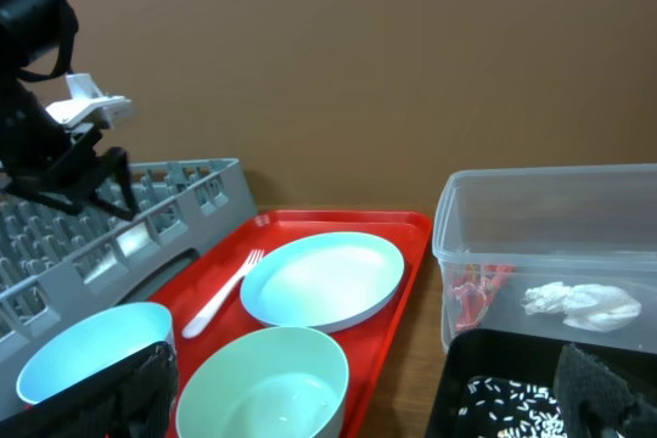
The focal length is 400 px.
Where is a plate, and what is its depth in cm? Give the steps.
Location: (323, 284)
Edge pixels: (243, 282), (398, 282)
Size in pixels = 398 - 243 = 155 px
Actual size ≈ 17.8 cm
Depth = focal length × actual size / size in pixels = 400 × 17.8 / 155 = 45.9 cm
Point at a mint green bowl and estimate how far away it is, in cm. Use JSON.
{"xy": [265, 389], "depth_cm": 31.8}
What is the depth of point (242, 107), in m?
0.64
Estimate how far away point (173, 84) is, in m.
0.66
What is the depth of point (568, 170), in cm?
40.2
